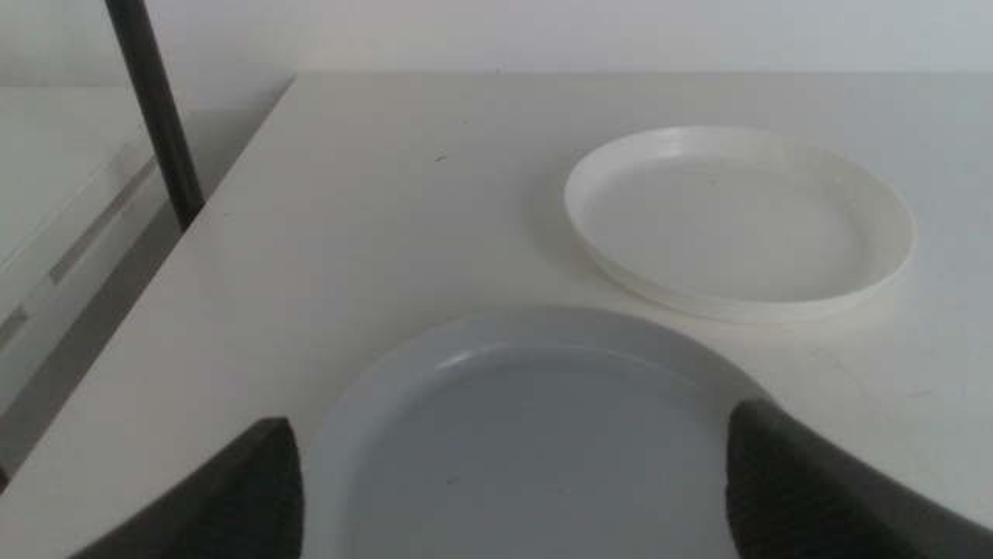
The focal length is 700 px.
By how much, and which way, is the dark upright pole at x=157, y=109 off to the side of the gripper (inches)?
left: 7.8 inches
By how much, and which way, is the white bowl at x=737, y=219 off to the side of the gripper (inches)?
right: 5.6 inches
Find the left/right offset of the grey bowl at x=543, y=435 relative to the tips of the gripper. Use inches.
right: 0.6 inches
What is the projected distance from the fingertips to the grey bowl at x=543, y=435 along the approach direction (inches)?
around 5.9 inches
